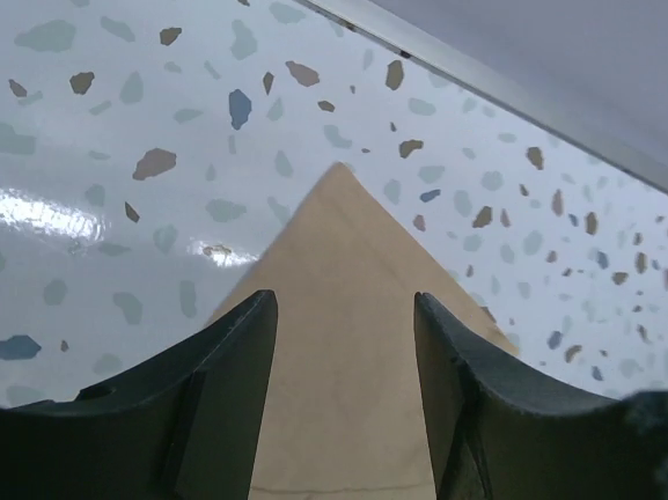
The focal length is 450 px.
Depth-wise, along the approach, the tan cloth at pixel (x=344, y=427) lies in front of the fingers by 8 millimeters.
